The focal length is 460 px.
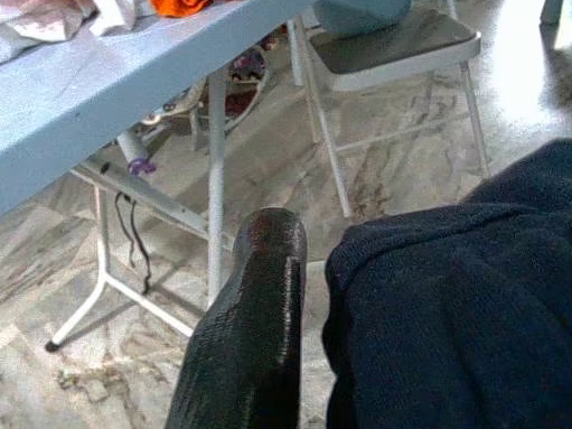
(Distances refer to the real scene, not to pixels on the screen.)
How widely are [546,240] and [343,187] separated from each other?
1.130 m

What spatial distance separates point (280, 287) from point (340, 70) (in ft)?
3.278

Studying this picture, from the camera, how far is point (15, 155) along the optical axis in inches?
12.58

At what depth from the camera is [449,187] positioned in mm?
1234

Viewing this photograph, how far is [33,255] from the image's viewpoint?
4.736ft

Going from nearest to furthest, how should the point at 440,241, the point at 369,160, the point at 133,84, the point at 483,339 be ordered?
1. the point at 483,339
2. the point at 440,241
3. the point at 133,84
4. the point at 369,160

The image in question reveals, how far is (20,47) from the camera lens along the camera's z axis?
0.479m

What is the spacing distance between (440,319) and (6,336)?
1403 millimetres

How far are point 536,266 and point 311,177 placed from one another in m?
1.321

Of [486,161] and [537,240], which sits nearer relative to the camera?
[537,240]

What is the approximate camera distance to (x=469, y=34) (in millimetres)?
1024

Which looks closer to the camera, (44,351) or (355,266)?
(355,266)

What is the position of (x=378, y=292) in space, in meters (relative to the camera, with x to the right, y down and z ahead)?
(0.016, 0.013, 0.076)

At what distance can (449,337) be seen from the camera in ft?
0.214

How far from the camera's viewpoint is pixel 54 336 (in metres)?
1.125

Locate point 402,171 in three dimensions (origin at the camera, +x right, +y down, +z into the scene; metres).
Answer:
(0.341, -0.125, 1.325)

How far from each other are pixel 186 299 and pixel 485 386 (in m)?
1.130

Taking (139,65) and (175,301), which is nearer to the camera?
(139,65)

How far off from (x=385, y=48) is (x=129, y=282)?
879 millimetres

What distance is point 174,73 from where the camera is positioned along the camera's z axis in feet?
1.283

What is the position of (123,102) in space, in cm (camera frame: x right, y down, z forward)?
(-12.9, -8.9, 36.6)

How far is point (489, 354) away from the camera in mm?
61

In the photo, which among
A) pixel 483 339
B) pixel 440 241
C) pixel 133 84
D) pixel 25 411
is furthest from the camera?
pixel 25 411
